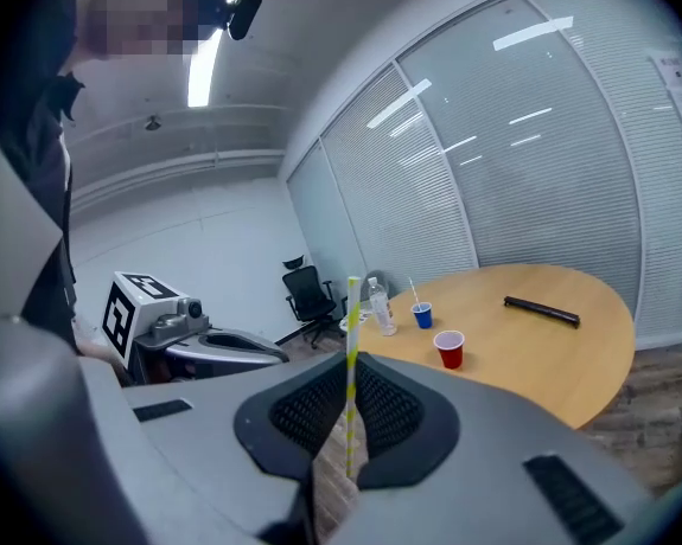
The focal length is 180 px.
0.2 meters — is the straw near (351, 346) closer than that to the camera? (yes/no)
Yes

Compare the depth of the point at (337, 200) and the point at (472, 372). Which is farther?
The point at (337, 200)

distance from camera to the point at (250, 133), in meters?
Around 2.36 meters

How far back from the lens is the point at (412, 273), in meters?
Around 1.50 meters

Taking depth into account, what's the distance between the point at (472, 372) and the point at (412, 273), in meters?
Around 1.24 meters

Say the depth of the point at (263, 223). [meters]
Around 2.68 meters

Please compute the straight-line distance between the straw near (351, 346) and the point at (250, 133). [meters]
Around 3.60 meters

